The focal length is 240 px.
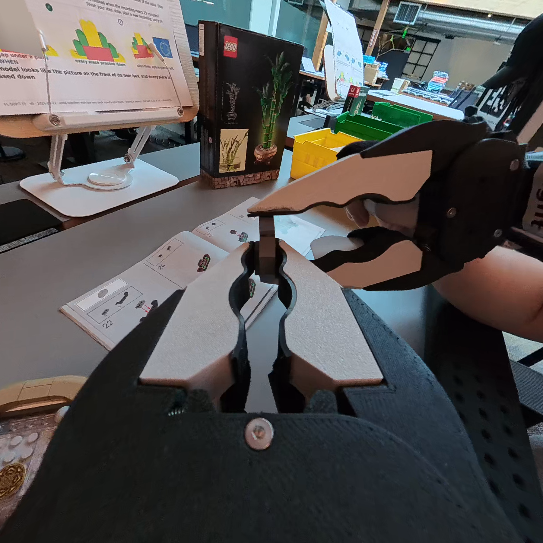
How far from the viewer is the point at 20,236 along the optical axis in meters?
0.320

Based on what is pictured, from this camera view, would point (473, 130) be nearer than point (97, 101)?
Yes

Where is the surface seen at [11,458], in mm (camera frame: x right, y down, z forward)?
(-152, 109, 142)

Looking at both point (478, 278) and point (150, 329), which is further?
point (478, 278)

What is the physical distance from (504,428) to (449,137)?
11.04 inches

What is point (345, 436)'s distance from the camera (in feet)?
0.167

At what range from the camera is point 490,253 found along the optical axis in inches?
11.79

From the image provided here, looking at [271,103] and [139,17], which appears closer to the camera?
[139,17]

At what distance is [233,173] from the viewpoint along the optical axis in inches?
20.72

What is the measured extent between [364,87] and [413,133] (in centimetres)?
132.1

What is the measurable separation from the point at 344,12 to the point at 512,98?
92.2 centimetres

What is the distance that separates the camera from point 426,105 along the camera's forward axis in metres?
1.818

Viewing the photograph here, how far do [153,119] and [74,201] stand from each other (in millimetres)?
187

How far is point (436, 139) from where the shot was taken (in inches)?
5.00

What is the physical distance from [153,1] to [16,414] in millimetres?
531

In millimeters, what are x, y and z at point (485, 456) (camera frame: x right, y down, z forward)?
(186, 161, 221)

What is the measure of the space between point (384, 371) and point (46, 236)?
1.468 ft

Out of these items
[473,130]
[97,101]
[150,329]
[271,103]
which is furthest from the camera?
[271,103]

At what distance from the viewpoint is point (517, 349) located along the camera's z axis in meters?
1.304

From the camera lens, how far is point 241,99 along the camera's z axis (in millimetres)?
437

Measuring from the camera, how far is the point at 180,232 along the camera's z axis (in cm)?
39.2

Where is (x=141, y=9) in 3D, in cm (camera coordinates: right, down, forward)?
(-19.0, -38.1, 33.7)

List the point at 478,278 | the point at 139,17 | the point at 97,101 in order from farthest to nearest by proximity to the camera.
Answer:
1. the point at 139,17
2. the point at 97,101
3. the point at 478,278
